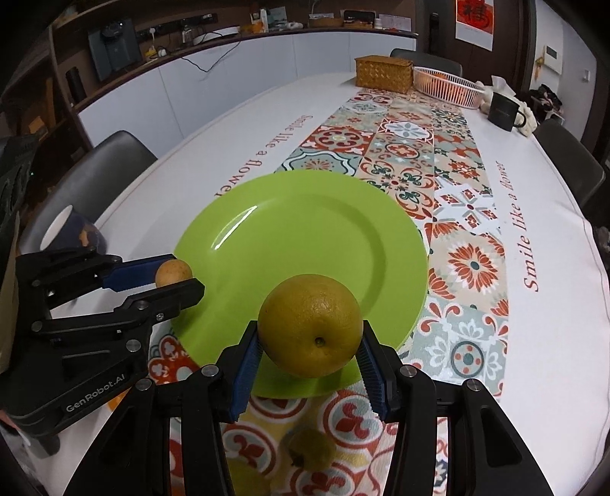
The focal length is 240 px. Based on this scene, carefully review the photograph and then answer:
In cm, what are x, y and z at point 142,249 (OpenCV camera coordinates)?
(-20.3, -1.6, 23.4)

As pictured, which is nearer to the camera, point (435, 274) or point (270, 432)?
point (270, 432)

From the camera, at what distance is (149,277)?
0.137 m

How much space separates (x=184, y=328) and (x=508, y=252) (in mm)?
319

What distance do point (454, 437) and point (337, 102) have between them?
58.2 cm

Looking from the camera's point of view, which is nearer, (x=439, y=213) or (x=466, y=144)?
(x=439, y=213)

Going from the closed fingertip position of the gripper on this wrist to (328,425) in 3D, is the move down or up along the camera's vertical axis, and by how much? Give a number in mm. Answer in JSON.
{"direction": "down", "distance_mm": 70}

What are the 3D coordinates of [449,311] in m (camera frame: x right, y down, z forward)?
(0.114, 0.039, 0.163)

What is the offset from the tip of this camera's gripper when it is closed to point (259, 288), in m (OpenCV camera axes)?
(-0.041, -0.016, 0.057)

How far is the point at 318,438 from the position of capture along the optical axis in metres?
0.107

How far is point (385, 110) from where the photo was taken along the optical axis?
16.10 inches

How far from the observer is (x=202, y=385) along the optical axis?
64 millimetres

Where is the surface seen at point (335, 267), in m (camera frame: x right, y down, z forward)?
(0.022, 0.004, 0.191)

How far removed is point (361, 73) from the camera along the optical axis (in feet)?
1.652

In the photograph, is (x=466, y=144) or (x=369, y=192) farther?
(x=466, y=144)

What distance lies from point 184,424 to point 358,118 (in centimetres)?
48.1

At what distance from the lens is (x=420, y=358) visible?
14.6cm

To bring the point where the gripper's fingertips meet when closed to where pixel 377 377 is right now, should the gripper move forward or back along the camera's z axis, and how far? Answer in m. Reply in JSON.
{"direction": "back", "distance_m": 0.056}

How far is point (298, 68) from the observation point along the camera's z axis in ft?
4.458

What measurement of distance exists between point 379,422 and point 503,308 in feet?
0.483

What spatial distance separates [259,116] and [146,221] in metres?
0.335

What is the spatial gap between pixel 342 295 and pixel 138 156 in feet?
1.724

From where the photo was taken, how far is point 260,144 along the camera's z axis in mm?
343

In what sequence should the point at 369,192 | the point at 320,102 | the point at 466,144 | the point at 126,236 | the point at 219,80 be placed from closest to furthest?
the point at 369,192 < the point at 126,236 < the point at 466,144 < the point at 320,102 < the point at 219,80

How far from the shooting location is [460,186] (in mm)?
250

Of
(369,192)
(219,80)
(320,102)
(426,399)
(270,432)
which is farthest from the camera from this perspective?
(219,80)

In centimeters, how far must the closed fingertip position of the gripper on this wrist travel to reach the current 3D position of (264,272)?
8.1
